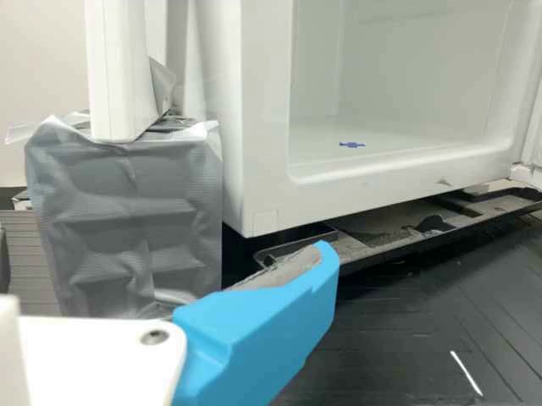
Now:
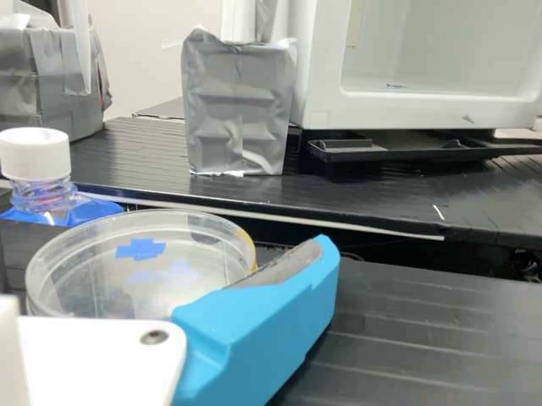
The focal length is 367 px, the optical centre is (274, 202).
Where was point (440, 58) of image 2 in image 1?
[387, 98]
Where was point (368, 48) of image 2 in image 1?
[304, 90]
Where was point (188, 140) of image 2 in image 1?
[59, 293]
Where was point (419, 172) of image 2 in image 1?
[404, 266]
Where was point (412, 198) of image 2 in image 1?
[416, 336]
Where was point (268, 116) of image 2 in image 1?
[188, 235]
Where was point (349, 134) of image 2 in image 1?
[306, 226]
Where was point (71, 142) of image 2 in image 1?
out of view
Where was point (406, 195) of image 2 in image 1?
[407, 330]
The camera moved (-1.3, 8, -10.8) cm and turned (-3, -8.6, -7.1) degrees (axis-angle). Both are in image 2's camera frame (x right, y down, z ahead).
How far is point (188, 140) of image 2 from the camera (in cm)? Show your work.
Match in image 1: (59, 293)
Lens distortion: small
Without the rotation = (59, 293) rotated by (3, 8.6, 7.1) degrees = (122, 245)
Shift in y = 245 - 140 = 105 px
Pixels from centre = 245 - 202 = 43 px
Depth = (focal length · move down - pixels from centre · move ahead) / shift = (367 · 8 - 43 · (-10.8)) / 105 = (2936 - (-464.4)) / 105 = 3400.4 / 105 = 32.4 cm
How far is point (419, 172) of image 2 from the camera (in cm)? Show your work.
Match in image 1: (404, 266)
Lens distortion: small
Without the rotation = (404, 266) rotated by (3, 8.6, 7.1) degrees = (460, 270)
Shift in y = 270 - 172 = 98 px
Pixels from centre = 270 - 202 = 68 px
Depth = (focal length · move down - pixels from centre · move ahead) / shift = (367 · 8 - 68 · (-10.8)) / 98 = (2936 - (-734.4)) / 98 = 3670.4 / 98 = 37.5 cm
